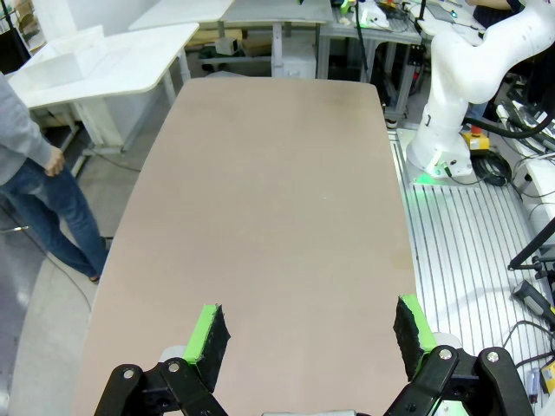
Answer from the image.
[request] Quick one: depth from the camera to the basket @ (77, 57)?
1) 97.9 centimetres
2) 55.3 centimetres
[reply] 1
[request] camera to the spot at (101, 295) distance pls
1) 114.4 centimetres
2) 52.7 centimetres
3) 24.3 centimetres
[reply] 2
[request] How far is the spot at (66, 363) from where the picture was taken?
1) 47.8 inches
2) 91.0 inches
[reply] 1
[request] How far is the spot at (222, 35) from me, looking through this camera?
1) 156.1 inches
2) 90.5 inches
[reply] 2
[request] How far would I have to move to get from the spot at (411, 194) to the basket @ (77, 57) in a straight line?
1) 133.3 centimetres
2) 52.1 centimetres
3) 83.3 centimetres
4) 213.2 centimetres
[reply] 1
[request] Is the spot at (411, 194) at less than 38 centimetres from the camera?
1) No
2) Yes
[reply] 1
